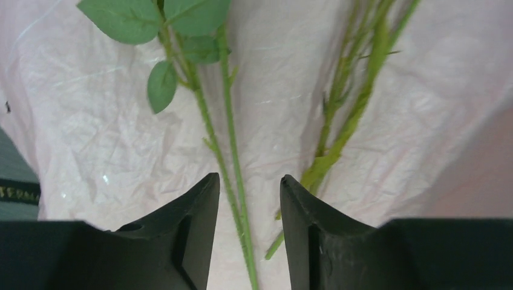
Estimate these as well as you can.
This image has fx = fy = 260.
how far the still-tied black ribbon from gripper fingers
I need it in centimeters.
23.4

